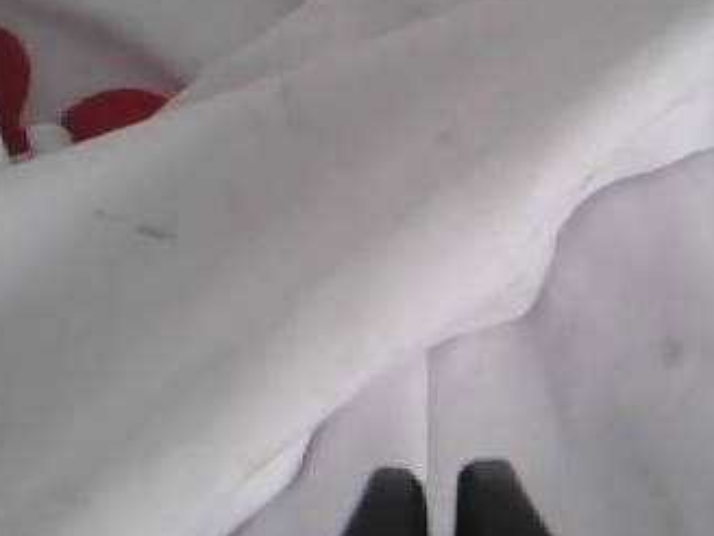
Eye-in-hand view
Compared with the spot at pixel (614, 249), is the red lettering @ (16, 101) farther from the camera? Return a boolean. True
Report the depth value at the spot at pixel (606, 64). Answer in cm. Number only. 17.8
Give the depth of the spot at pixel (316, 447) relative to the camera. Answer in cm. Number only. 20.7
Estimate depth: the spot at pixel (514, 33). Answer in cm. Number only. 18.8
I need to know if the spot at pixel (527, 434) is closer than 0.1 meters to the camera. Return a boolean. False
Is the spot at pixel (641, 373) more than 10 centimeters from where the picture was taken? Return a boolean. True
